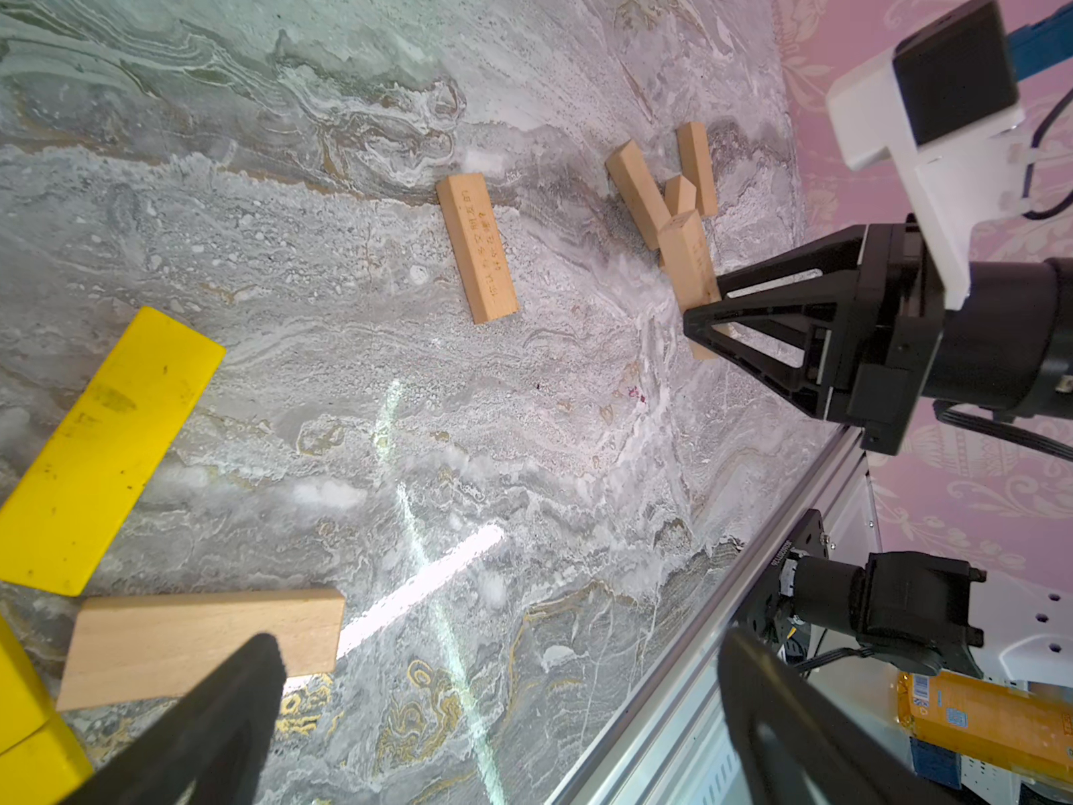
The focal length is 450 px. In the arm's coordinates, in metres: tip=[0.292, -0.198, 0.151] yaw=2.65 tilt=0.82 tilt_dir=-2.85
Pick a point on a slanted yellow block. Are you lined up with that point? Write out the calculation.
Slanted yellow block: pixel (98, 453)
Spot straight below the gripper: (317, 532)
Offset right in the image ≈ -0.075 m
Offset up in the image ≈ 0.037 m
Image right, in the arm's axes = (cos(yaw), sin(yaw)) = (cos(2.65), sin(2.65)) = (-0.882, 0.472)
Image up, in the arm's axes = (-sin(yaw), cos(yaw)) = (-0.472, -0.882)
Move = offset right × image right + offset up × image up = -0.075 × (-0.882, 0.472) + 0.037 × (-0.472, -0.882) = (0.049, -0.068) m
New position = tip + move = (0.292, -0.198) + (0.049, -0.068) = (0.341, -0.266) m
Distance to move = √(0.049² + (-0.068)²) = 0.084 m
Lined up (within 0.02 m)? 0.084 ≥ 0.02, so no
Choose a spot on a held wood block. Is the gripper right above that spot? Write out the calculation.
Held wood block: pixel (688, 265)
Spot straight below the gripper: (317, 532)
Offset right in the image ≈ 0.163 m
Offset up in the image ≈ 0.125 m
Image right, in the arm's axes = (cos(yaw), sin(yaw)) = (cos(2.65), sin(2.65)) = (-0.882, 0.472)
Image up, in the arm's axes = (-sin(yaw), cos(yaw)) = (-0.472, -0.882)
Move = offset right × image right + offset up × image up = 0.163 × (-0.882, 0.472) + 0.125 × (-0.472, -0.882) = (-0.203, -0.033) m
New position = tip + move = (0.292, -0.198) + (-0.203, -0.033) = (0.089, -0.231) m
Distance to move = √((-0.203)² + (-0.033)²) = 0.206 m
Lined up (within 0.02 m)? 0.206 ≥ 0.02, so no
